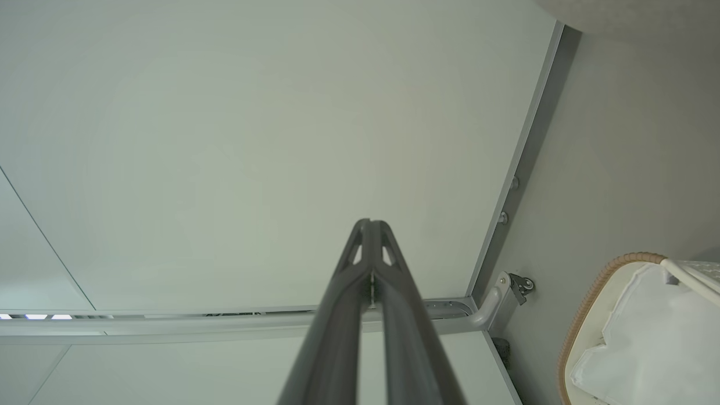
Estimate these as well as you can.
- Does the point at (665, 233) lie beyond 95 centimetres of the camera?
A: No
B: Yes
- A
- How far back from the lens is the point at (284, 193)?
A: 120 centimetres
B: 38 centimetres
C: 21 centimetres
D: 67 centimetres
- D
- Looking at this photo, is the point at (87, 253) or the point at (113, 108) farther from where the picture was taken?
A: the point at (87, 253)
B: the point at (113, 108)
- A
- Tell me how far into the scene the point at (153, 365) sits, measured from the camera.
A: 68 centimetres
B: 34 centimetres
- A
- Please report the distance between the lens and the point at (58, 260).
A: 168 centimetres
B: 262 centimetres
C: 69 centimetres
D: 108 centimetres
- C
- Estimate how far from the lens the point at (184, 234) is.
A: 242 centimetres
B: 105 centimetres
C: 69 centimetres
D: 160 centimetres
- C
